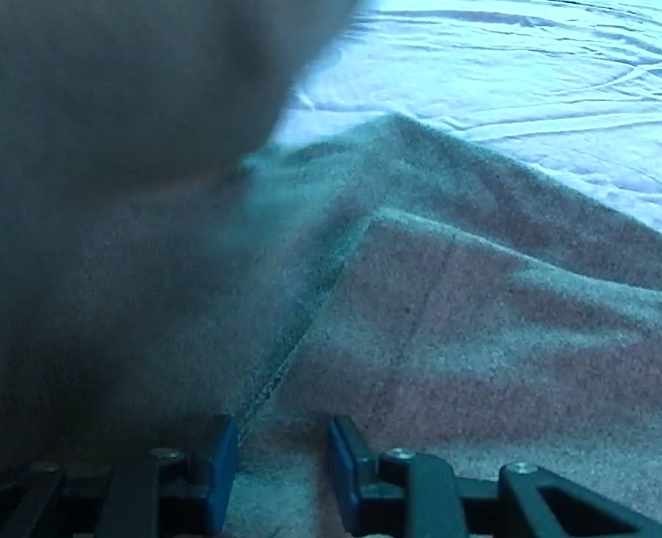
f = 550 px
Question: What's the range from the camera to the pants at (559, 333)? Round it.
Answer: 18cm

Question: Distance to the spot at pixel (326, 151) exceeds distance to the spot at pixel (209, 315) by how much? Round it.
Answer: 9cm

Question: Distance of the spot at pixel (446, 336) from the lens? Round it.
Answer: 18cm

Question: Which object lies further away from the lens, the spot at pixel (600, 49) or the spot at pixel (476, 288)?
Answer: The spot at pixel (600, 49)

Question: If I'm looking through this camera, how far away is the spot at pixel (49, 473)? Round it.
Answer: 8cm

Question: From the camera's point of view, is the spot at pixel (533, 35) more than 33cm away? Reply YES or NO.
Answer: YES

